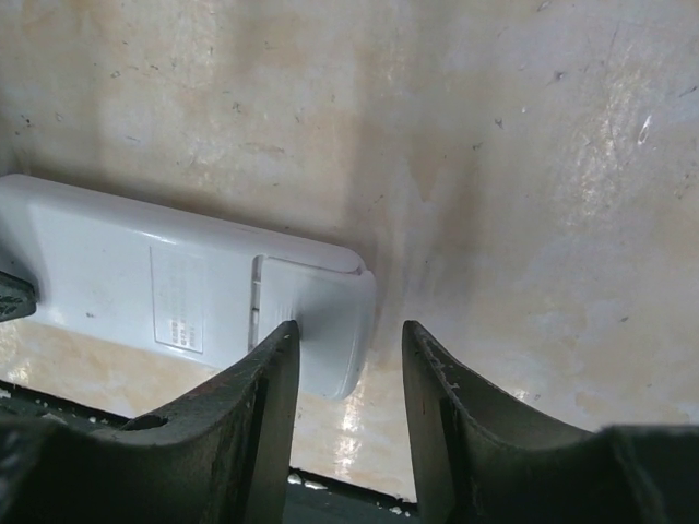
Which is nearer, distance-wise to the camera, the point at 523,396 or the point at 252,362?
the point at 252,362

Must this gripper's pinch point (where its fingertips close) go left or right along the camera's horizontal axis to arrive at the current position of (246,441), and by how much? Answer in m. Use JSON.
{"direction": "left", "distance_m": 0.017}

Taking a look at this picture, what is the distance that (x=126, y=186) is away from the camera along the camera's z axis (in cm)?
16.6

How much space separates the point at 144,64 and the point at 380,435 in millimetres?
154

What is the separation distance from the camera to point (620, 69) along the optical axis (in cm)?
11.5

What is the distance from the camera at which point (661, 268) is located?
5.22 inches

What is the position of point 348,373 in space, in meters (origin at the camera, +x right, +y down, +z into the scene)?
(0.000, 0.037, 0.157)

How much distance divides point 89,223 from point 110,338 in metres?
0.044

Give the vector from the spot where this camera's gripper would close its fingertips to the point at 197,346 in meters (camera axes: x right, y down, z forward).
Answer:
(-0.053, 0.008, 0.015)

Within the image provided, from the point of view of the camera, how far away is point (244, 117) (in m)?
0.145

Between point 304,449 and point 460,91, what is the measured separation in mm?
153

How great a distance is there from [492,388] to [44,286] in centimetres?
15.7

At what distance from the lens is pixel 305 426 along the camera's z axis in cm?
19.4

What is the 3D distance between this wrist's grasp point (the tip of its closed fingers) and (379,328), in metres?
0.019

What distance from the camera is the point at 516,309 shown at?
0.149 metres

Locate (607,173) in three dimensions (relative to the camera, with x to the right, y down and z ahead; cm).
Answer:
(7.0, -2.4, 12.6)

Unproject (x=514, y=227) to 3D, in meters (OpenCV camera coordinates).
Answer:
(0.049, -0.010, 0.138)

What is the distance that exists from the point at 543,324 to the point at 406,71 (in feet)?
0.289

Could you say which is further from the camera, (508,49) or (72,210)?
(72,210)

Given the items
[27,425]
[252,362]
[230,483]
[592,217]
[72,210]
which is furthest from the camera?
[72,210]

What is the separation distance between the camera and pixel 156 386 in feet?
0.677

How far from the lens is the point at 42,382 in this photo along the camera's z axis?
0.736 feet

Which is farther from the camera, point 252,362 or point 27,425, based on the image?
point 252,362

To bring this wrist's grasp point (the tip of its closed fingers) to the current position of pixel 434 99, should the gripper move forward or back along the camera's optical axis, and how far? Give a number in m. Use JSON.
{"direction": "back", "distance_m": 0.019}

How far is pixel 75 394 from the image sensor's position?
8.75 inches

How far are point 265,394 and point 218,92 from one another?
0.317 feet

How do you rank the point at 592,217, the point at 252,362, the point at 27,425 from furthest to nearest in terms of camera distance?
the point at 592,217 → the point at 252,362 → the point at 27,425
